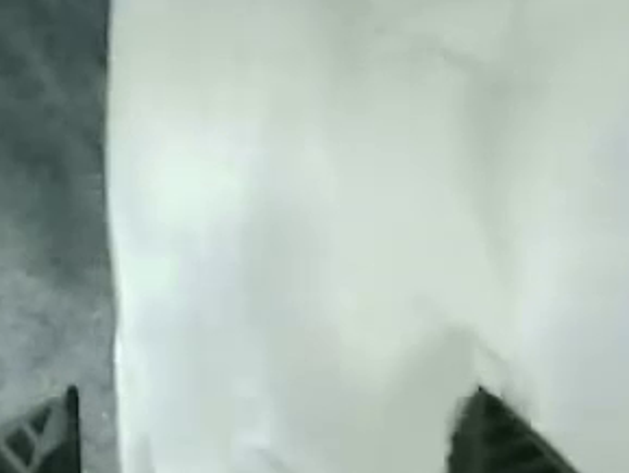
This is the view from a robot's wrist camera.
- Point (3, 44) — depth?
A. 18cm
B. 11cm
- B
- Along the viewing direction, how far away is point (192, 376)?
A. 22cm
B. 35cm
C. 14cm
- C
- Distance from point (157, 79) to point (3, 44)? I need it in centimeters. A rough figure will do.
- 2cm.
